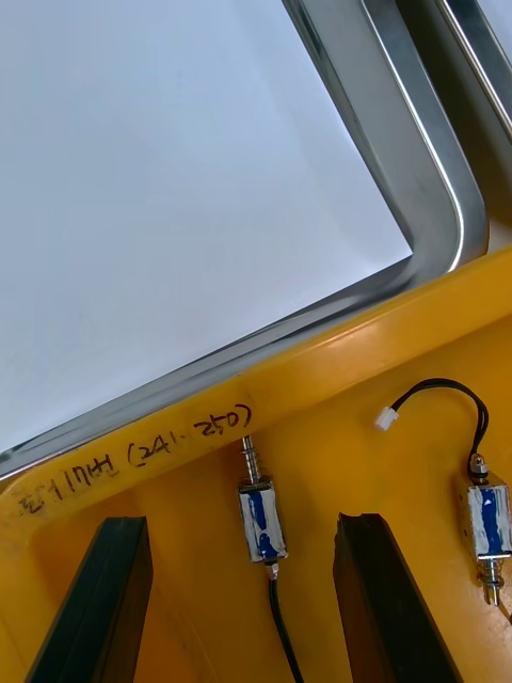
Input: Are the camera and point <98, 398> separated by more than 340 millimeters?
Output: No
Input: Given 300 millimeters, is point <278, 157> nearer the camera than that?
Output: Yes
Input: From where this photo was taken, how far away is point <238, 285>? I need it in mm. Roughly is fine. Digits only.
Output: 183
